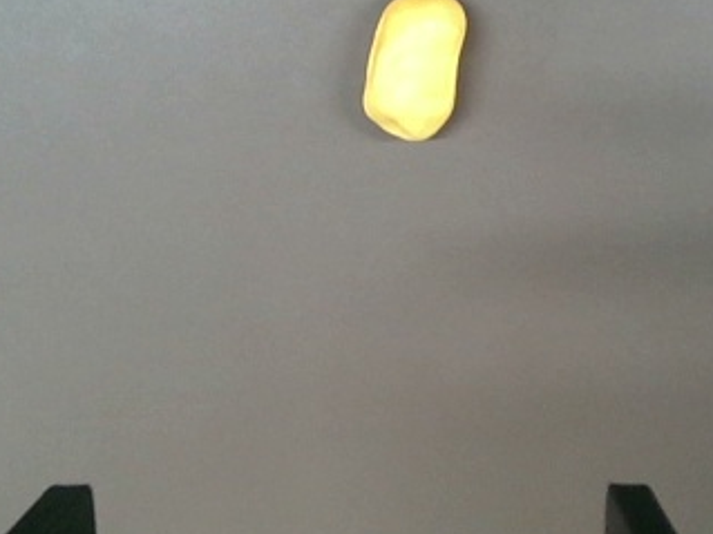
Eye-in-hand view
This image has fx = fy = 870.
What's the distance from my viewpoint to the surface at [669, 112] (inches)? I'd say 22 in.
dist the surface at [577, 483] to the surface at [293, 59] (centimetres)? Looks like 36 cm.
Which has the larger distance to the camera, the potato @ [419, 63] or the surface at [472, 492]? The surface at [472, 492] is further.
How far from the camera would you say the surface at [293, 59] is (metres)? 0.56 m from the camera.
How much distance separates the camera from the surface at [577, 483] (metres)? I'd estimate 0.62 m.
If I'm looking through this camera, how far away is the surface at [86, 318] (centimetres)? Looks like 62 cm.
